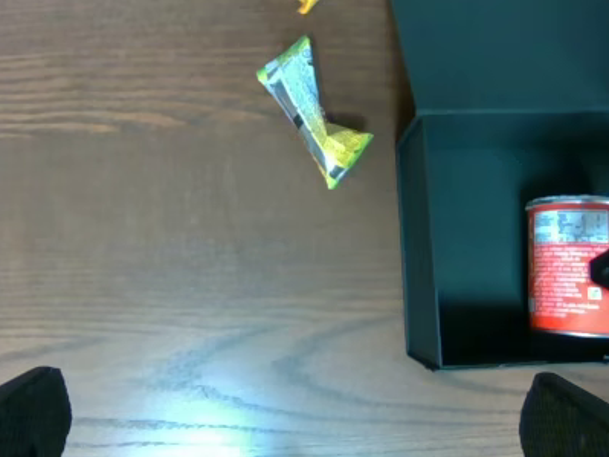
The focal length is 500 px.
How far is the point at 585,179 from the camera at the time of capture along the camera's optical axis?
43.8 cm

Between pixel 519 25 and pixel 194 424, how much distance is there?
42.3 centimetres

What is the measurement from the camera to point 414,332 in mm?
405

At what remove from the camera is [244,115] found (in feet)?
1.442

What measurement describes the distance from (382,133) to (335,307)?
0.518ft

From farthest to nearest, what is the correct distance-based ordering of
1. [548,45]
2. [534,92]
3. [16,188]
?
[16,188] > [548,45] > [534,92]

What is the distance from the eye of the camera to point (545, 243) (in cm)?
38.1

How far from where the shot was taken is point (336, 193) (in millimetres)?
433

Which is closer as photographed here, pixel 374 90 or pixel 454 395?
pixel 454 395

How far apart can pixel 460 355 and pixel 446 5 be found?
0.295 meters

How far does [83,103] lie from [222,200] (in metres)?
0.155

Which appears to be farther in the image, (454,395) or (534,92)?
(454,395)

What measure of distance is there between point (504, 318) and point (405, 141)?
0.170m

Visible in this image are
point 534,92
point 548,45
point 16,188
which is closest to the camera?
point 534,92

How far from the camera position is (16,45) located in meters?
0.443

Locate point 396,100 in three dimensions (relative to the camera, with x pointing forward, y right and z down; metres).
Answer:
(0.444, 0.082, -0.115)

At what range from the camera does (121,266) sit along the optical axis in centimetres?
42.2

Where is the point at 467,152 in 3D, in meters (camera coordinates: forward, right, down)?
(0.438, 0.143, -0.067)

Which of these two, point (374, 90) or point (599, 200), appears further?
point (374, 90)

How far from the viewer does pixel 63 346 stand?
413mm

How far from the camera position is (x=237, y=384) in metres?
0.413

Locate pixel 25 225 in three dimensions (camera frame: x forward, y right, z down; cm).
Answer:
(42.4, -24.3, -0.3)

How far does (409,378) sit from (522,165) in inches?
8.20
